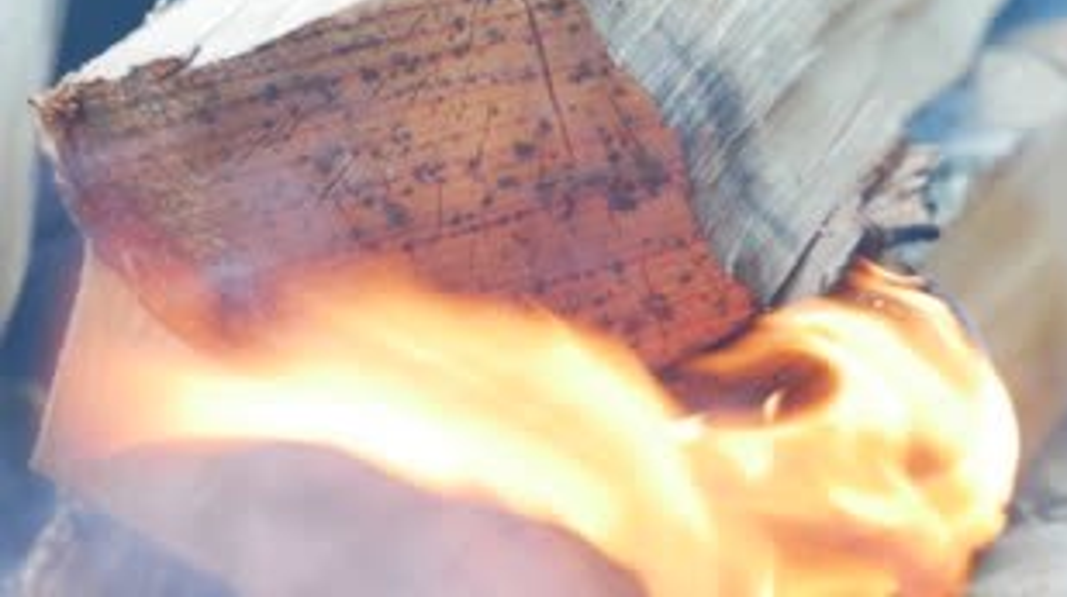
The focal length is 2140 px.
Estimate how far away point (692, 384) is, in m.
0.299
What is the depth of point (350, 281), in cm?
28.4
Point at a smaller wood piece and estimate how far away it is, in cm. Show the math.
Pixel: (1044, 219)
Edges: (1037, 450), (1044, 25)
Size in pixels = √((1044 − 1037)² + (450 − 25)²) = 425 px
Physical size ≈ 8.0 cm
Depth = focal length × physical size ÷ size in pixels = 2140 × 8.0 ÷ 425 = 40.3 cm
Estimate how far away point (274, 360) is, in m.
0.289
